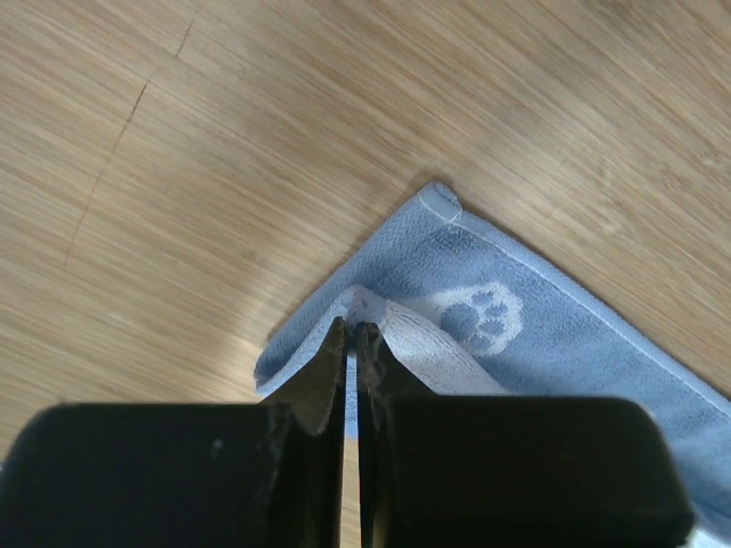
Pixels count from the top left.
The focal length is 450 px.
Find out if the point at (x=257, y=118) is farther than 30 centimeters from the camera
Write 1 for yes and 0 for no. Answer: 0
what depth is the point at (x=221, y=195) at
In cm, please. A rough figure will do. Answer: I'd estimate 16 centimeters.
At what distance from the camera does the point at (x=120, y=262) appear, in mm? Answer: The camera is 189 millimeters from the point at (x=120, y=262).
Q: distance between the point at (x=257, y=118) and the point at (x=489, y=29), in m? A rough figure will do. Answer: 0.07 meters
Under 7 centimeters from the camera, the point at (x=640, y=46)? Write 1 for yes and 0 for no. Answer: 0
